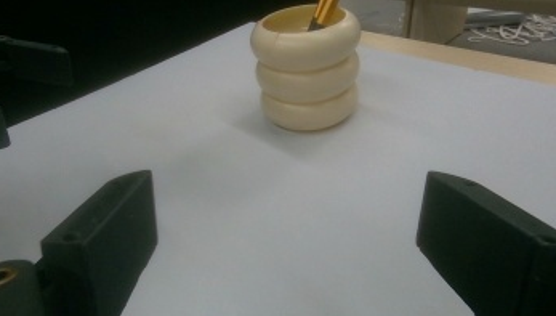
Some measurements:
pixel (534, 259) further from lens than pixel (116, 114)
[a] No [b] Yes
a
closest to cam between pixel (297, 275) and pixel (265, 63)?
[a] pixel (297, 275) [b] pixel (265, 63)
a
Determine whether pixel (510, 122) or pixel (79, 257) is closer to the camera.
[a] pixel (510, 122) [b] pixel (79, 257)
b
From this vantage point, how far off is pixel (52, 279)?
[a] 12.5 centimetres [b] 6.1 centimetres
b
